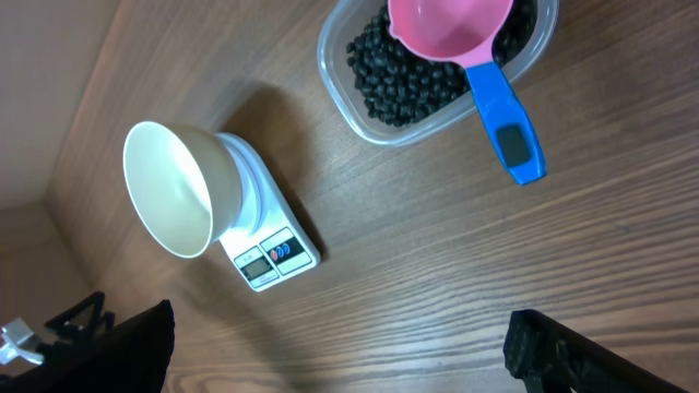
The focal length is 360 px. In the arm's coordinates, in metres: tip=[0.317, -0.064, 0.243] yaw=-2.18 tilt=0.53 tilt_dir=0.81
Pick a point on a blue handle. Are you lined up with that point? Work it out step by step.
Blue handle: at (504, 114)
Where the gripper would land: (497, 148)
Offset right in the image ≈ 0.010 m
Offset up in the image ≈ 0.038 m
Image right, in the arm's axes = (cos(yaw), sin(yaw)) = (cos(-2.18), sin(-2.18)) = (-0.572, -0.820)
Image up, in the arm's axes = (-sin(yaw), cos(yaw)) = (0.820, -0.572)
Move = offset right × image right + offset up × image up = 0.010 × (-0.572, -0.820) + 0.038 × (0.820, -0.572) = (0.025, -0.030) m
Goal = tip + move = (0.317, -0.064) + (0.025, -0.030) = (0.342, -0.094) m
Distance to move = √(0.025² + (-0.030)²) = 0.039 m
Lined up (within 0.02 m)? 0.039 ≥ 0.02, so no
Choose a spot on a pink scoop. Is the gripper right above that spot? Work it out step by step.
Pink scoop: at (448, 28)
Where the gripper would land: (497, 148)
Offset right in the image ≈ -0.035 m
Offset up in the image ≈ 0.090 m
Image right, in the arm's axes = (cos(yaw), sin(yaw)) = (cos(-2.18), sin(-2.18)) = (-0.572, -0.820)
Image up, in the arm's axes = (-sin(yaw), cos(yaw)) = (0.820, -0.572)
Move = offset right × image right + offset up × image up = -0.035 × (-0.572, -0.820) + 0.090 × (0.820, -0.572) = (0.094, -0.023) m
Goal = tip + move = (0.317, -0.064) + (0.094, -0.023) = (0.411, -0.087) m
Distance to move = √(0.094² + (-0.023)²) = 0.097 m
Lined up (within 0.02 m)? 0.097 ≥ 0.02, so no
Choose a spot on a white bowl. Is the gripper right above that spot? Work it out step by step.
White bowl: at (180, 170)
Where the gripper would land: (497, 148)
Offset right in the image ≈ -0.377 m
Offset up in the image ≈ -0.064 m
Image right, in the arm's axes = (cos(yaw), sin(yaw)) = (cos(-2.18), sin(-2.18)) = (-0.572, -0.820)
Image up, in the arm's axes = (-sin(yaw), cos(yaw)) = (0.820, -0.572)
Move = offset right × image right + offset up × image up = -0.377 × (-0.572, -0.820) + (-0.064) × (0.820, -0.572) = (0.163, 0.346) m
Goal = tip + move = (0.317, -0.064) + (0.163, 0.346) = (0.480, 0.282) m
Distance to move = √(0.163² + 0.346²) = 0.382 m
Lined up (within 0.02 m)? 0.382 ≥ 0.02, so no
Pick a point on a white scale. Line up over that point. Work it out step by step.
White scale: at (273, 252)
Where the gripper would land: (497, 148)
Offset right in the image ≈ -0.253 m
Offset up in the image ≈ -0.167 m
Image right, in the arm's axes = (cos(yaw), sin(yaw)) = (cos(-2.18), sin(-2.18)) = (-0.572, -0.820)
Image up, in the arm's axes = (-sin(yaw), cos(yaw)) = (0.820, -0.572)
Move = offset right × image right + offset up × image up = -0.253 × (-0.572, -0.820) + (-0.167) × (0.820, -0.572) = (0.008, 0.303) m
Goal = tip + move = (0.317, -0.064) + (0.008, 0.303) = (0.325, 0.239) m
Distance to move = √(0.008² + 0.303²) = 0.303 m
Lined up already (within 0.02 m)? 0.303 ≥ 0.02, so no
